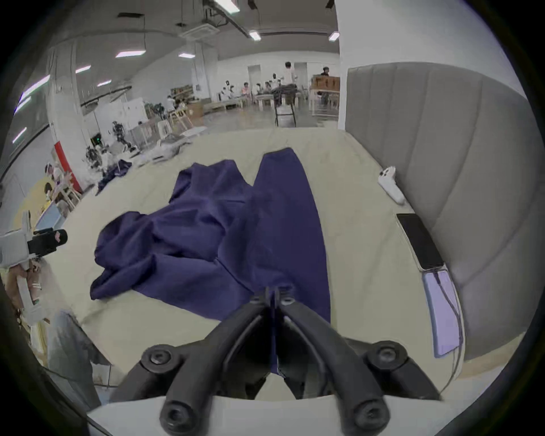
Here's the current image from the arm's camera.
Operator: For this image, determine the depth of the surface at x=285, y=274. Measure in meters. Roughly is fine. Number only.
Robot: 0.21
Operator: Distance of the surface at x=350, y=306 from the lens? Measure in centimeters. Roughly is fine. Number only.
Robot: 19
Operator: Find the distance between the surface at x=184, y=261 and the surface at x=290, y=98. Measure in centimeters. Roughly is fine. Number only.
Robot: 308
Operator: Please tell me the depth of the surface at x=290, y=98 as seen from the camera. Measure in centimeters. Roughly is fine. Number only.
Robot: 235
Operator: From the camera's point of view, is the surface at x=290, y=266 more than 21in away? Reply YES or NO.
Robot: NO.
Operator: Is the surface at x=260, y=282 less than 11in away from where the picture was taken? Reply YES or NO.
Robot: YES.
